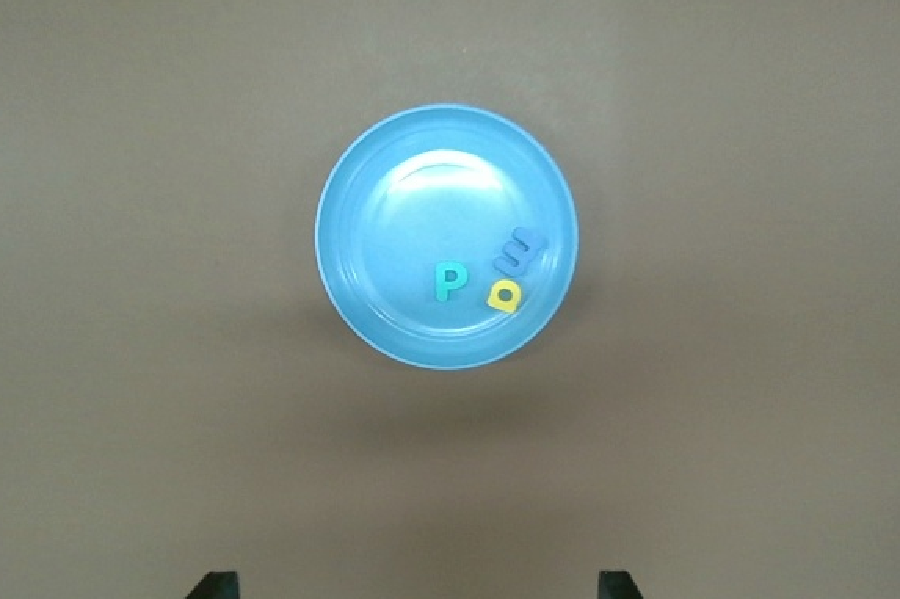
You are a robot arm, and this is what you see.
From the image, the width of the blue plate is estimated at 19.9 centimeters.
